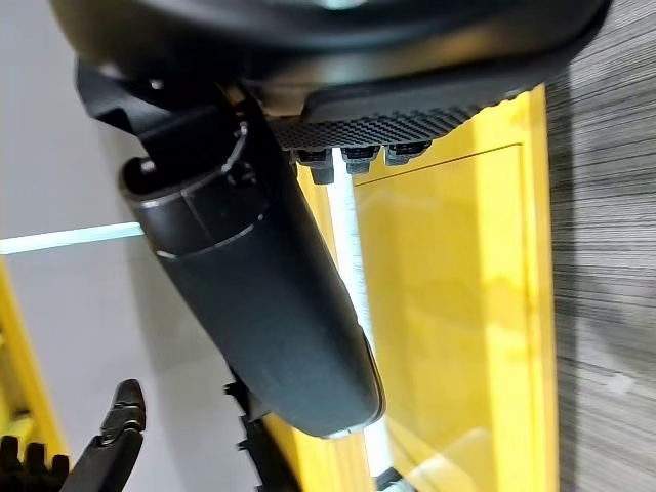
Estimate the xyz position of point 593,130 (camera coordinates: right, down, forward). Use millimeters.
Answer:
(471, -217, 543)

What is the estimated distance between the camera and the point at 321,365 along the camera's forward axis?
80mm

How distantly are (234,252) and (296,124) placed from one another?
0.033m

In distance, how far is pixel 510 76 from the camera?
0.050 metres

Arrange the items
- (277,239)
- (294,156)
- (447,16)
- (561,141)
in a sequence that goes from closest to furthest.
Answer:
(447,16), (277,239), (294,156), (561,141)

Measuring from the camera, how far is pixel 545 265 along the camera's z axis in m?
0.506

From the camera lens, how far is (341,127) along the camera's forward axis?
7.6 cm

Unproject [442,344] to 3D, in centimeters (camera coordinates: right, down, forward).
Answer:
(25.5, 19.9, 67.9)

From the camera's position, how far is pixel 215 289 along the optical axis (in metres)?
0.063

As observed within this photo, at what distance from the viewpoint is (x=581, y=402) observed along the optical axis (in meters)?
0.649

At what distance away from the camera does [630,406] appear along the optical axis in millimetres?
574

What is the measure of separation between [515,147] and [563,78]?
0.225m

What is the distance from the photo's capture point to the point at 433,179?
2.012 feet

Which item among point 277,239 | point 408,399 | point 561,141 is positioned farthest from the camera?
point 408,399

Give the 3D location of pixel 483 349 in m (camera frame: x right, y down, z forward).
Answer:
(0.299, 0.181, 0.590)

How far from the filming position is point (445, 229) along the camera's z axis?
2.000 ft

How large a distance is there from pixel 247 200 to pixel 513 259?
0.553 meters

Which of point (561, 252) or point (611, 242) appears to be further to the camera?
point (561, 252)

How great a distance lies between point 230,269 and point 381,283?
782mm

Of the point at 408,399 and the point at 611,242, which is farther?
the point at 408,399

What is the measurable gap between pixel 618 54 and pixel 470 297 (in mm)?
457

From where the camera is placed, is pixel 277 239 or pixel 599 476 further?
pixel 599 476

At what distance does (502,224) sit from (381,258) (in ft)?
1.084
